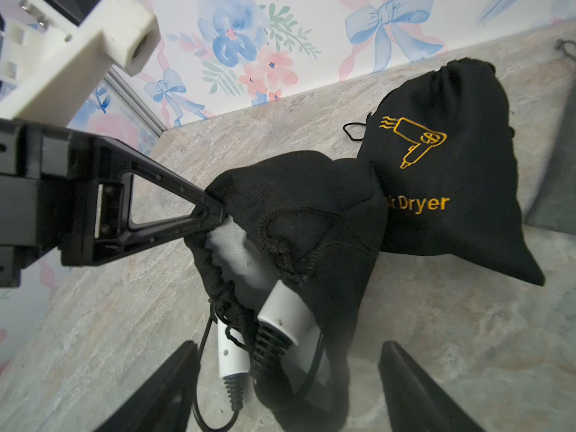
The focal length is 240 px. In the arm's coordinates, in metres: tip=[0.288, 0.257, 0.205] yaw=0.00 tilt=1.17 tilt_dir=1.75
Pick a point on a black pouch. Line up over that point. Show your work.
Black pouch: pixel (438, 147)
Going straight down, the gripper lands at: (373, 396)
Gap right in the image ~ 0.122 m
Gap up in the image ~ 0.200 m
Image right, in the arm's axes = (cos(yaw), sin(yaw)) = (cos(0.00), sin(0.00)) = (1.000, 0.000)
Image up, in the arm's axes = (-sin(yaw), cos(yaw)) = (0.000, 1.000)
Move = gap right * image right + gap up * image up = 0.122 * (1.000, 0.000) + 0.200 * (0.000, 1.000) = (0.122, 0.200) m
Target = tip + move = (0.288, 0.257) + (0.122, 0.200) = (0.410, 0.457) m
Distance to move = sqrt(0.122**2 + 0.200**2) = 0.234 m
Lined up already (within 0.02 m)? 0.234 >= 0.02, so no
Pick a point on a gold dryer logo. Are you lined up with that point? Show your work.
Gold dryer logo: pixel (414, 132)
Going straight down, the gripper lands at: (373, 396)
Gap right in the image ~ 0.105 m
Gap up in the image ~ 0.228 m
Image right, in the arm's axes = (cos(yaw), sin(yaw)) = (cos(0.00), sin(0.00)) = (1.000, 0.000)
Image up, in the arm's axes = (-sin(yaw), cos(yaw)) = (0.000, 1.000)
Move = gap right * image right + gap up * image up = 0.105 * (1.000, 0.000) + 0.228 * (0.000, 1.000) = (0.105, 0.228) m
Target = tip + move = (0.288, 0.257) + (0.105, 0.228) = (0.393, 0.485) m
Distance to move = sqrt(0.105**2 + 0.228**2) = 0.251 m
Lined up (within 0.02 m)? 0.251 >= 0.02, so no
